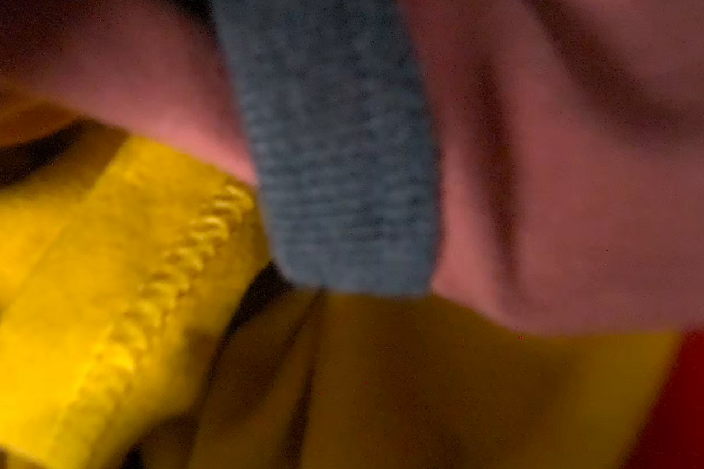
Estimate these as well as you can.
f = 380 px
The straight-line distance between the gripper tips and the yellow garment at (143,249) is 0.057 metres.
